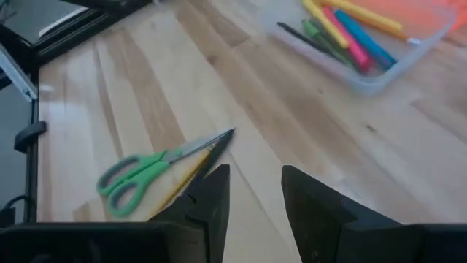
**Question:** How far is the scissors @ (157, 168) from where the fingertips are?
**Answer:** 22.2 centimeters

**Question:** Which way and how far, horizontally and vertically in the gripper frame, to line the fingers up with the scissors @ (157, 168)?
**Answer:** left by 10.8 centimeters, then down by 9.2 centimeters

